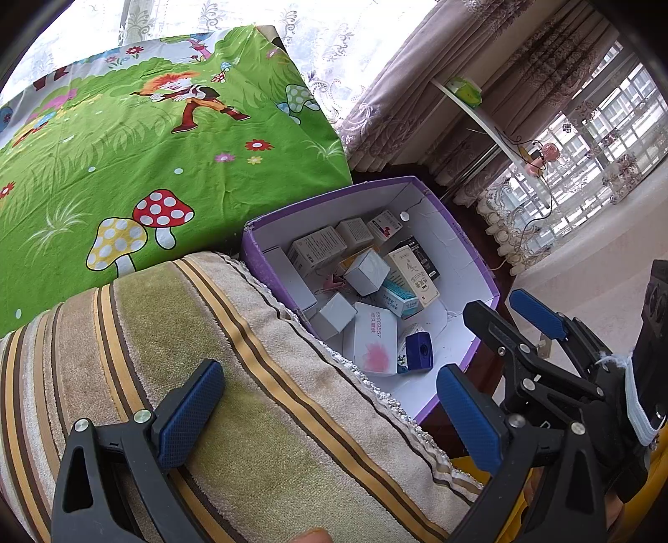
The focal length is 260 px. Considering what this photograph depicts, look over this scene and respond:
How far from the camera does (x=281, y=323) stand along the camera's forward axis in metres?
0.149

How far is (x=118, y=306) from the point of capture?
0.106 m

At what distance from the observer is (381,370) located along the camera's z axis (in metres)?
0.305

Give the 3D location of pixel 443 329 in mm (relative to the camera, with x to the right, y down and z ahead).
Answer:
(202, 71, 420)

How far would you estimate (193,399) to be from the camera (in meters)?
0.074

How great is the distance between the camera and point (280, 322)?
0.148m

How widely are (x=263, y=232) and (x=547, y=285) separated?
5.286 ft

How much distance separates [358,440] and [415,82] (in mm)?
1102

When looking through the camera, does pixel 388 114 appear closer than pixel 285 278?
No

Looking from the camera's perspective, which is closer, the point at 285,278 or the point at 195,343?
the point at 195,343

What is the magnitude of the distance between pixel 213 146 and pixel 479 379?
1.388 metres

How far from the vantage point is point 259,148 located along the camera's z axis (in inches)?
10.93

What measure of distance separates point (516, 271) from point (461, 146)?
3.067ft

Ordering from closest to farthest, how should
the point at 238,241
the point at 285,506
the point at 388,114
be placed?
the point at 285,506, the point at 238,241, the point at 388,114

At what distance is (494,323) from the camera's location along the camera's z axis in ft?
0.409

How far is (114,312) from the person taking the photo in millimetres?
102

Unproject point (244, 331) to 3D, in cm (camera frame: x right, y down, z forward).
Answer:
(-4.4, 2.2, 12.8)

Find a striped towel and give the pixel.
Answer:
(251, 397)
